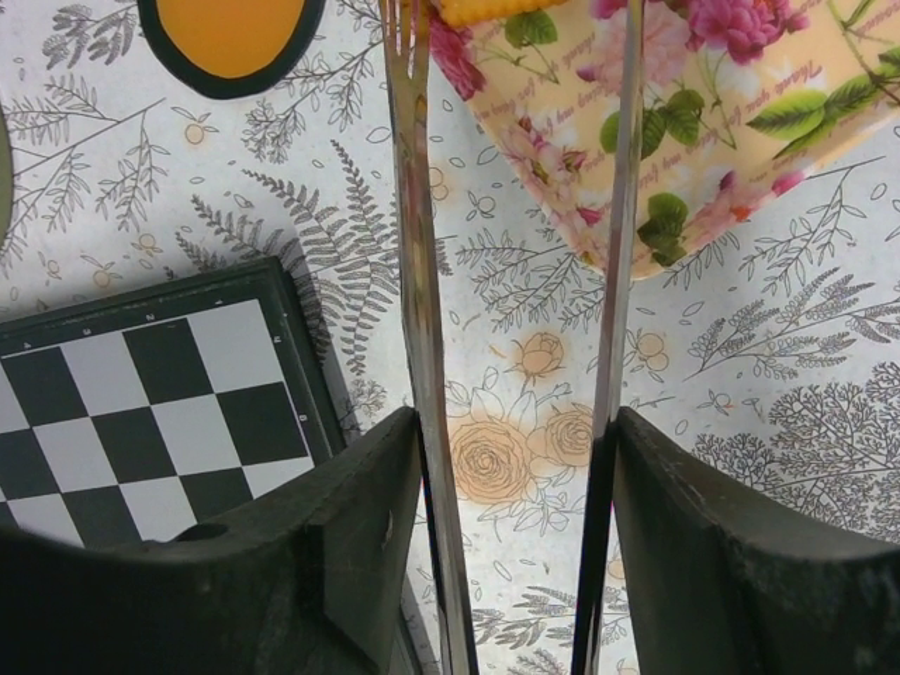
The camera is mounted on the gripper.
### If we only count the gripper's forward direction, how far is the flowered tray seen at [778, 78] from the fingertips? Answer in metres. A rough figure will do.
0.12

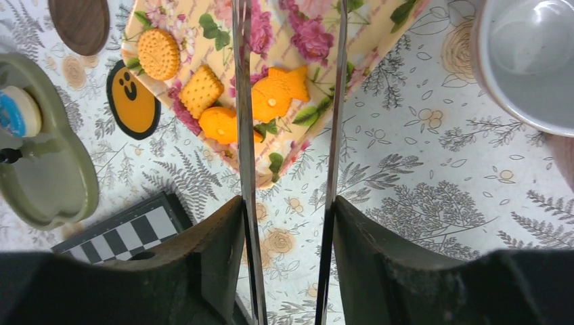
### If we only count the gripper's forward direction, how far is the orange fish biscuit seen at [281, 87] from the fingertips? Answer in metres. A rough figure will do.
0.12

